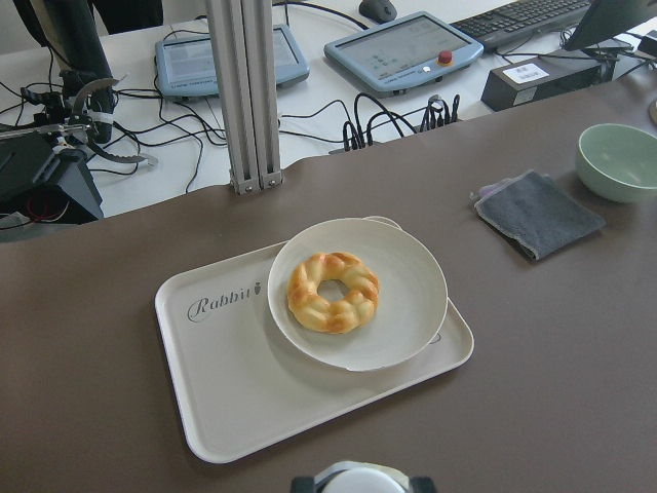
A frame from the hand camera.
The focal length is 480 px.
How much distance separates the camera from the spot at pixel (373, 67) (m)? Return JSON.
Answer:
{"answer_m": 1.046}
Which is further off, the spot at pixel (574, 329) or the spot at pixel (400, 477)? Return JSON.
Answer:
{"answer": "spot at pixel (574, 329)"}
What is the depth value of the spot at pixel (347, 343) (m)? Return JSON.
Answer:
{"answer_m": 0.547}
Tell me: the spot at pixel (33, 281) or the spot at pixel (553, 171), which is nearer the camera? Return JSON.
Answer:
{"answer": "spot at pixel (33, 281)"}
The spot at pixel (617, 267) — depth (m)? Return JSON.
Answer:
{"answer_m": 0.660}
